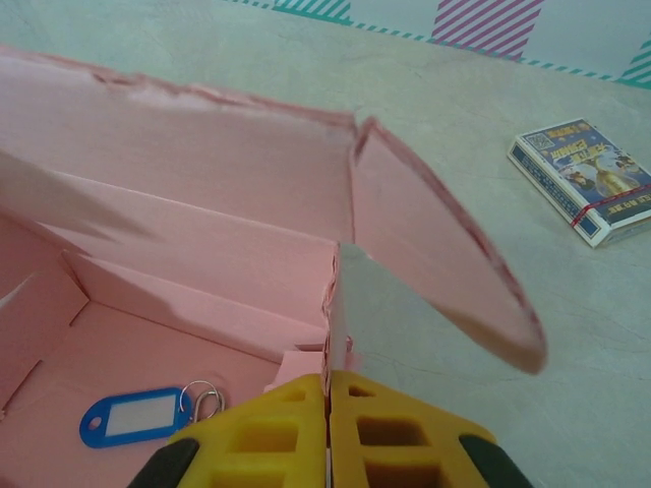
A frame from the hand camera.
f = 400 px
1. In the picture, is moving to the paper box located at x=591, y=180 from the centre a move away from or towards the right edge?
towards
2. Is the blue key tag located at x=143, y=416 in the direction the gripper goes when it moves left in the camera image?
yes
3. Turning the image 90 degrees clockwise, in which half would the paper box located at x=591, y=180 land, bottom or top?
bottom
